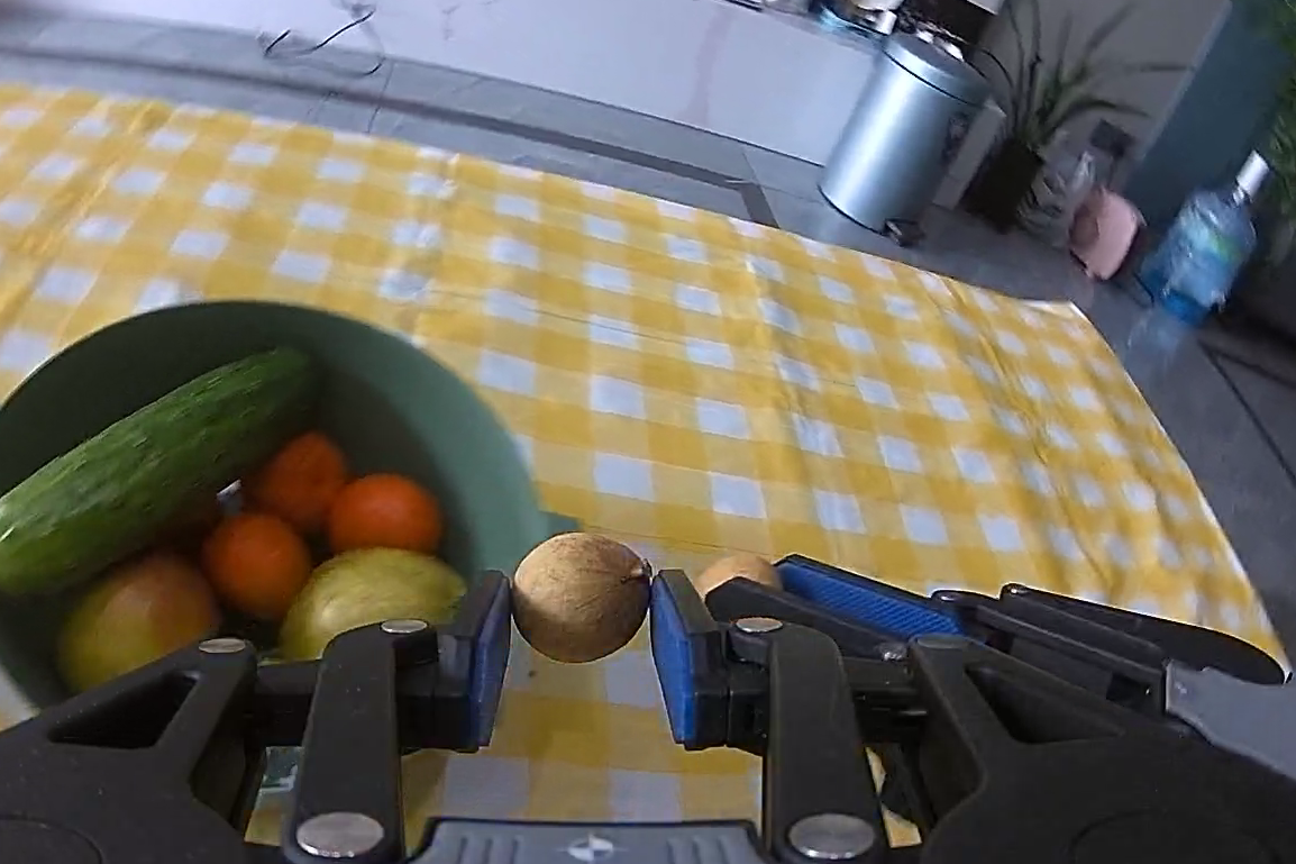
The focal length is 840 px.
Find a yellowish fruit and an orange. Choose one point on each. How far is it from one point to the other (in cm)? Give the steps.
Yellowish fruit: at (582, 587), depth ~ 14.8 cm
Orange: at (382, 511), depth ~ 30.6 cm
Offset across the image ~ 7.7 cm
Depth offset = 30.6 - 14.8 = 15.8 cm
Straight-line distance = sqrt(offset across the image**2 + depth offset**2) = sqrt(7.7**2 + 15.8**2) = 17.6 cm
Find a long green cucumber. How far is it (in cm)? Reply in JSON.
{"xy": [113, 491], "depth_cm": 22.6}
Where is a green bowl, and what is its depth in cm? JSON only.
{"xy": [394, 409], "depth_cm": 33.3}
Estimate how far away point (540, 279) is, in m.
0.52
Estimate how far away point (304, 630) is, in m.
0.26
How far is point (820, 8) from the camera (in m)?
1.79
